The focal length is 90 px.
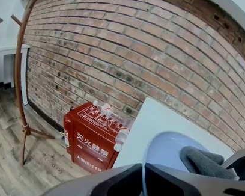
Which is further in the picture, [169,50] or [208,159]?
[169,50]

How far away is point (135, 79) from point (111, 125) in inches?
11.36

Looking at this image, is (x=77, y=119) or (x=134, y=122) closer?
(x=134, y=122)

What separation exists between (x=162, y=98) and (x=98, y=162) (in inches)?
22.68

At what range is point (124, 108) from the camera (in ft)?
1.896

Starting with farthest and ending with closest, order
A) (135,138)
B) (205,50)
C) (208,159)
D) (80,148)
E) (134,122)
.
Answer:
(80,148) > (205,50) > (134,122) > (135,138) > (208,159)

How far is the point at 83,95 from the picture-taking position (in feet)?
2.187

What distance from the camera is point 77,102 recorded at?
705 millimetres

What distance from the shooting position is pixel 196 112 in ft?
1.391

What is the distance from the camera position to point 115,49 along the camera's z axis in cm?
51.9

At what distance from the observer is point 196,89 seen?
406mm

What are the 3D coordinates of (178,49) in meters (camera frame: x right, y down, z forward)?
(0.273, -0.267, 0.405)

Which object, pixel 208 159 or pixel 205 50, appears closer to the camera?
pixel 208 159

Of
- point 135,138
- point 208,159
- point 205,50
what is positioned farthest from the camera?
point 205,50

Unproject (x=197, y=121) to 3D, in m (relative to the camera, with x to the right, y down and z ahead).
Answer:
(0.460, 0.129, 0.428)

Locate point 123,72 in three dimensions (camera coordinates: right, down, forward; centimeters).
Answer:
(0.3, -14.6, 53.1)

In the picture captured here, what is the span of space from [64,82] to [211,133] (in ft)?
3.811

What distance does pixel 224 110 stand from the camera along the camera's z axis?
348mm

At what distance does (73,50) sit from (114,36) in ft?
1.007

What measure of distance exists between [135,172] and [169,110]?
44.0 cm

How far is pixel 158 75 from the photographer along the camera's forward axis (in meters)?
0.469

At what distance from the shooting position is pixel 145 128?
0.223m

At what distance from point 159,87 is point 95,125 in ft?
1.310
